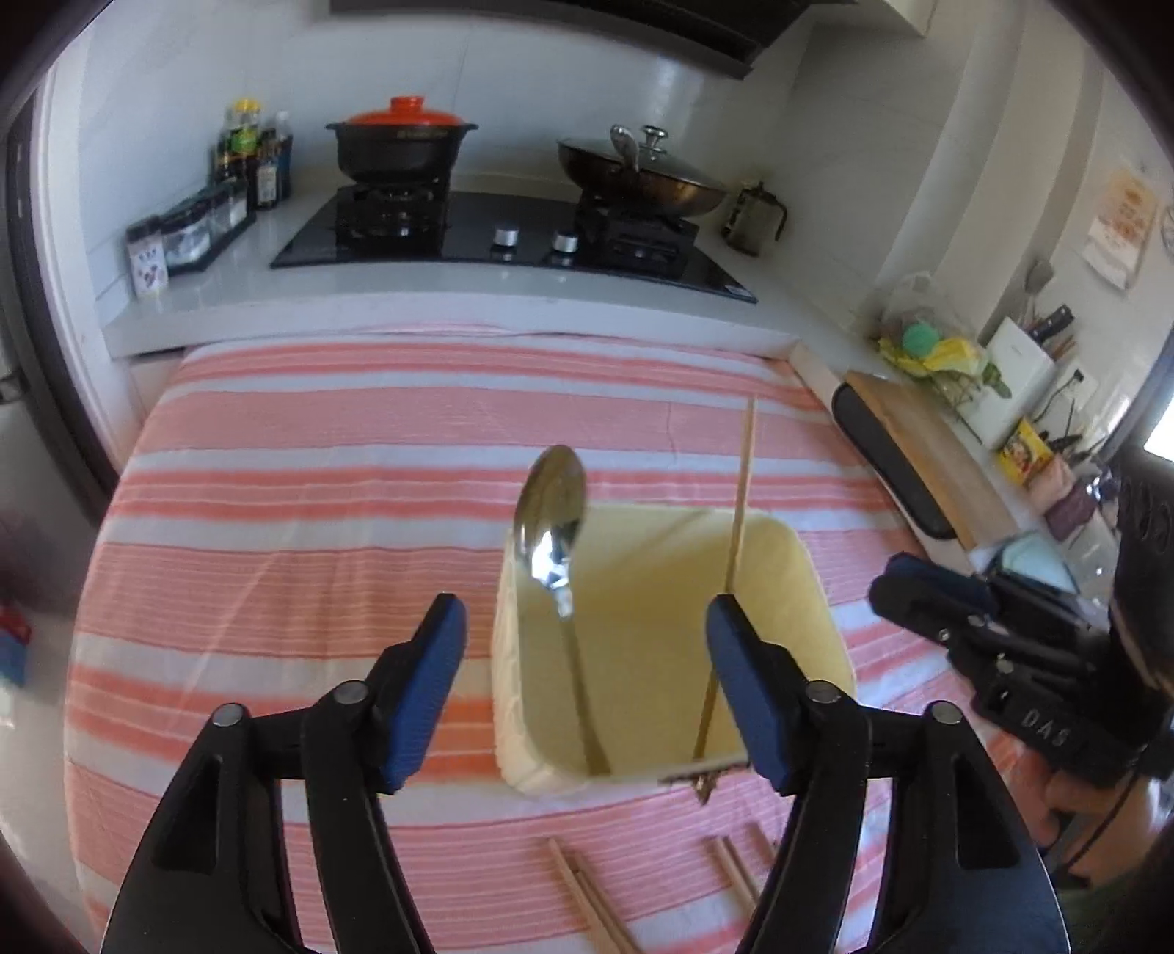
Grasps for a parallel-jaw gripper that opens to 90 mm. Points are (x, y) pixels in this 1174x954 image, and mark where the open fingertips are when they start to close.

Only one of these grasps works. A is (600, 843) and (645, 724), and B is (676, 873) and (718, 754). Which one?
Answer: A

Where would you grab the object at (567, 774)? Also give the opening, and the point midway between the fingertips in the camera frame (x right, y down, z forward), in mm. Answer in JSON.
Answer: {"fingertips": [[593, 821], [624, 745]], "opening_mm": 37, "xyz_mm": [11, 123, 158]}

